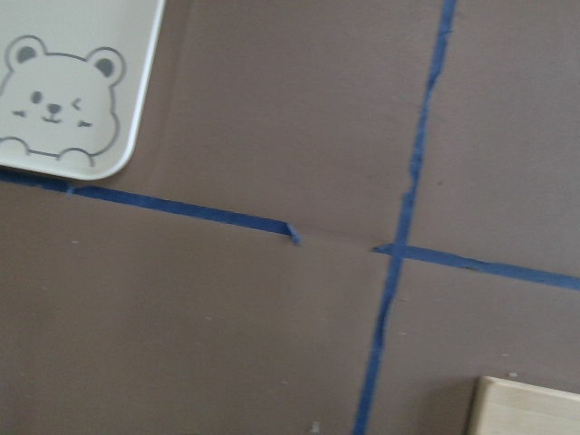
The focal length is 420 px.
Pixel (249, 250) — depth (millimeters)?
337 mm
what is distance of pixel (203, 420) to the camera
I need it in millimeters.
329 mm
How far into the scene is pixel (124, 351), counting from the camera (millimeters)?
335 mm
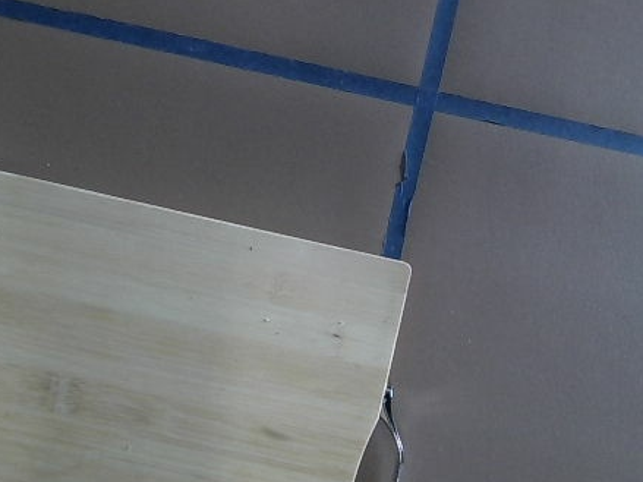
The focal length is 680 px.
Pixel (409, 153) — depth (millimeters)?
359 mm
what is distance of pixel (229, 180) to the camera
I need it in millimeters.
357 mm
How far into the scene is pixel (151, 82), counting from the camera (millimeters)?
357 mm
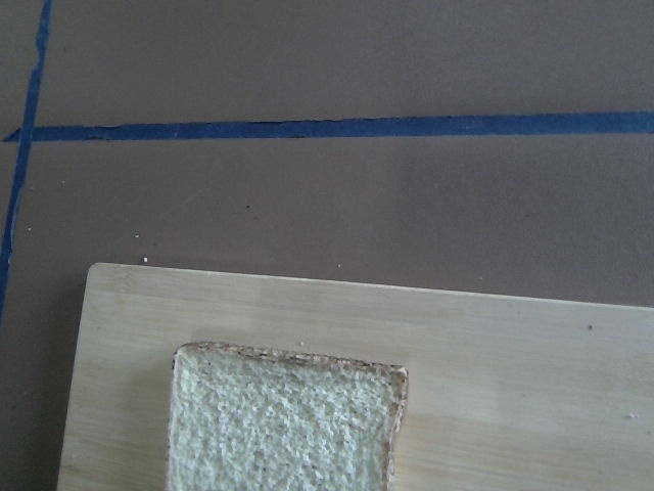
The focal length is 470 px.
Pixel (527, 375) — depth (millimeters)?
204 mm
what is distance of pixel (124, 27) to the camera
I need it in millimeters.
310 mm
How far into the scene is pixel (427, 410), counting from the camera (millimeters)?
212 mm
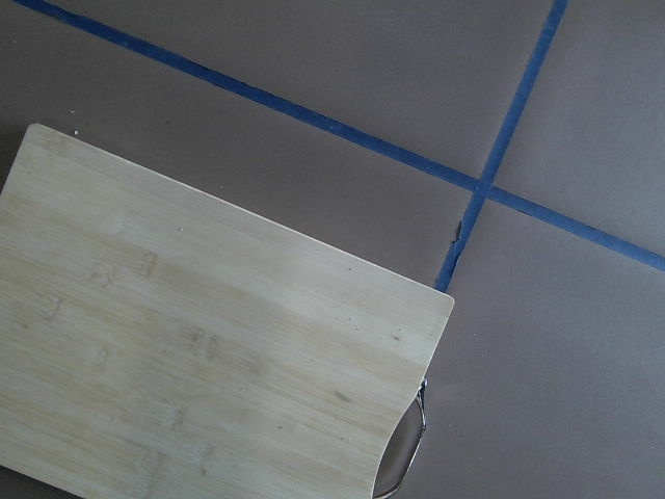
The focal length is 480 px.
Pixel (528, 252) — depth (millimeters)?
374 mm
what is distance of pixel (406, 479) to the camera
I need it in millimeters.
373 mm
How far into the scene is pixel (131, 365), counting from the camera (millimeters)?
354 mm
